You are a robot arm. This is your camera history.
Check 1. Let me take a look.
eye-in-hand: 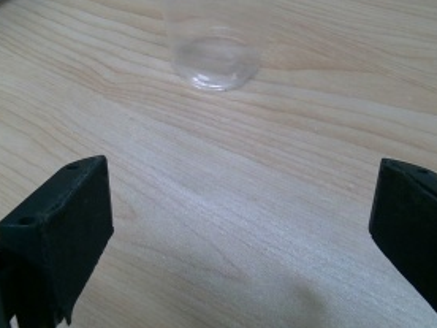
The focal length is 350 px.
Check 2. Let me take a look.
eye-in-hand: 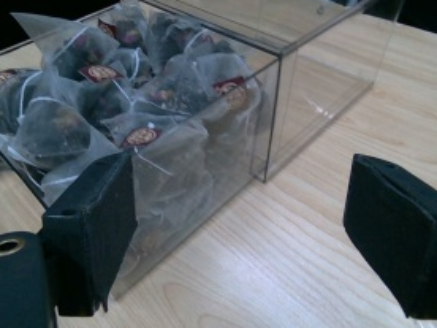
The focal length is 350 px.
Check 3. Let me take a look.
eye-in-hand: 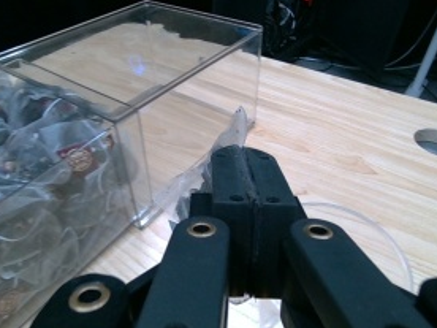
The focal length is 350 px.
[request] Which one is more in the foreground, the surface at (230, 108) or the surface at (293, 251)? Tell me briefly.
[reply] The surface at (293, 251), by the look of it.
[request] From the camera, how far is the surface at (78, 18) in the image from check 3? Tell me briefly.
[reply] That's 1224 mm.
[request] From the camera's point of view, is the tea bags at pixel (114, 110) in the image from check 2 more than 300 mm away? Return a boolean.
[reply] False
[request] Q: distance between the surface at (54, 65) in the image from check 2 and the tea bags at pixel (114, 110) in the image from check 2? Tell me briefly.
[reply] Somewhere around 56 mm.
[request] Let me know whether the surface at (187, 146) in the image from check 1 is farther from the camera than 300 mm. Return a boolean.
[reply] False
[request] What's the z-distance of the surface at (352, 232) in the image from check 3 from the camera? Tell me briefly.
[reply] 283 mm, roughly.
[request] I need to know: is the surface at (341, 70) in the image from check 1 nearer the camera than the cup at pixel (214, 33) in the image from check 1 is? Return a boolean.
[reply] False
